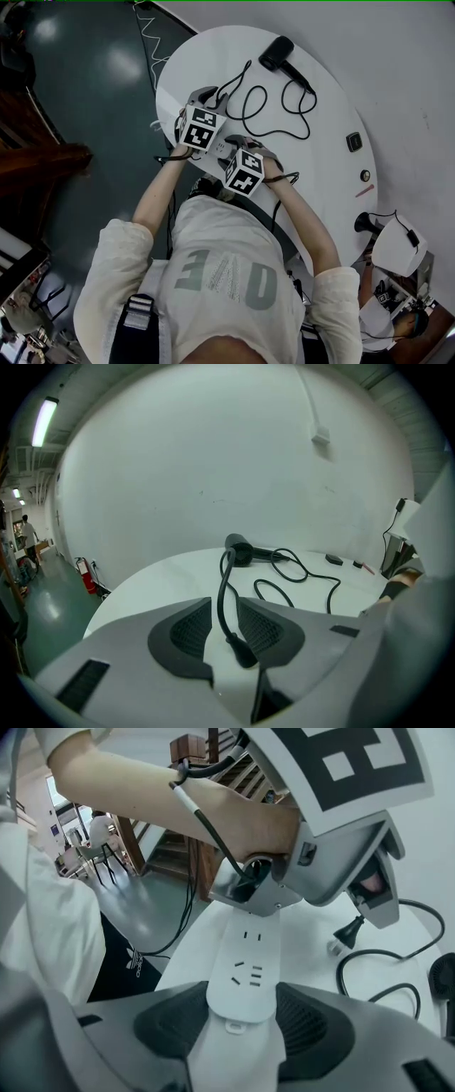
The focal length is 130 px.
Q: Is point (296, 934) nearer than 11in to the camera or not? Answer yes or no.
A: Yes
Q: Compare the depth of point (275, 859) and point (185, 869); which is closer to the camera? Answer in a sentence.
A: Point (275, 859) is nearer.
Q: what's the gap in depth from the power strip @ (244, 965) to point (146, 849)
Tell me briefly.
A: 63.8in more distance.
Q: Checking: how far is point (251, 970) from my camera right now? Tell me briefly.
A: 3.8in or so.
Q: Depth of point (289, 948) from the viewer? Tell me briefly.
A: Around 5.6in.
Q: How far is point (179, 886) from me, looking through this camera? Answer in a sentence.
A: I'd say 63.7in.
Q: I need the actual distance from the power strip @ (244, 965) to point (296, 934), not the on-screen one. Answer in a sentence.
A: It's about 3.7in.
